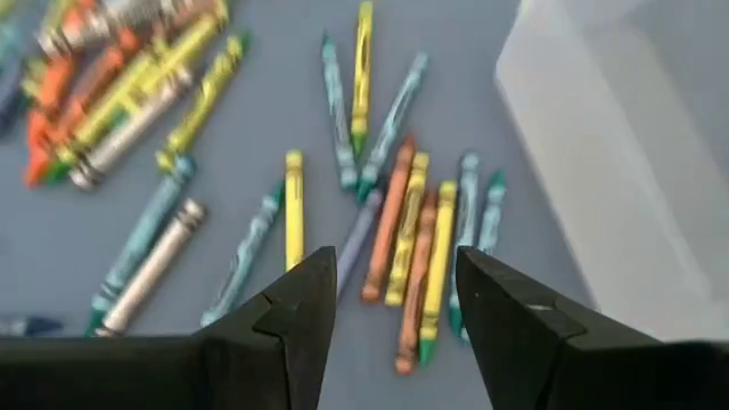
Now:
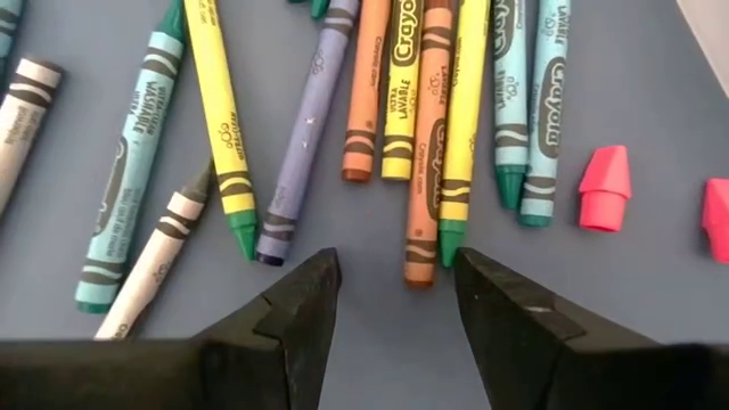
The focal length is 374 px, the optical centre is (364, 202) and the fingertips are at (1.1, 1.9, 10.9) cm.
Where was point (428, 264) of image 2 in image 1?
[410, 362]
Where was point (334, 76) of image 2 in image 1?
[363, 238]
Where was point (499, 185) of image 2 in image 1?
[452, 316]
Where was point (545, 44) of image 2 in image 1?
[482, 239]
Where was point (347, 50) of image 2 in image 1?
[373, 225]
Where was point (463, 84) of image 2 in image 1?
[438, 253]
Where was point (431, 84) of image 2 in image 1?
[420, 253]
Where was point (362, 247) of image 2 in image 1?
[369, 346]
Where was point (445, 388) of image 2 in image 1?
out of view
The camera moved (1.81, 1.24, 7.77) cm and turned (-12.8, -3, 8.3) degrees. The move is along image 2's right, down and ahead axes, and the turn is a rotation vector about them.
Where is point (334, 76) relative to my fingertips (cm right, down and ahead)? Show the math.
In image 1: (363, 238)
Lens distortion: small
Without the rotation = (363, 238) rotated by (12.8, 3, -8.3) degrees = (382, 153)
Shift in y = 153 − 76 = 77 px
Pixels from centre = 153 − 202 = -49 px
Depth = (focal length × move down − pixels from centre × move ahead) / shift = (374 × 1.24 − (-49) × 7.77) / 77 = (463.76 − (-380.73)) / 77 = 844.49 / 77 = 11.0 cm
Right of the camera = (x − centre x) × depth / focal length = (334 − 364) × 11.0 / 374 = -0.9 cm
Down from the camera = (y − centre y) × depth / focal length = (76 − 202) × 11.0 / 374 = -3.7 cm
From the fingertips = (right, down, depth) − fingertips = (-0.9, -3.7, 11.0) − (1.1, 1.9, 10.9) = (-2.0, -5.6, 0.1) cm
Would the fingertips close on that exact spot? no
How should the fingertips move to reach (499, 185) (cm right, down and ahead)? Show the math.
In image 1: (452, 316)
Lens distortion: small
Without the rotation = (452, 316) rotated by (12.8, 3, -8.3) degrees = (479, 216)
Shift in y = 216 − 185 = 31 px
Pixels from centre = 216 − 202 = 14 px
Depth = (focal length × move down − pixels from centre × move ahead) / shift = (374 × 1.24 − 14 × 7.77) / 31 = (463.76 − 108.78) / 31 = 354.98 / 31 = 11.5 cm
Right of the camera = (x − centre x) × depth / focal length = (499 − 364) × 11.5 / 374 = 4.2 cm
Down from the camera = (y − centre y) × depth / focal length = (185 − 202) × 11.5 / 374 = -0.5 cm
From the fingertips = (right, down, depth) − fingertips = (4.2, -0.5, 11.5) − (1.1, 1.9, 10.9) = (3.1, -2.4, 0.6) cm
Would the fingertips close on that exact spot? no
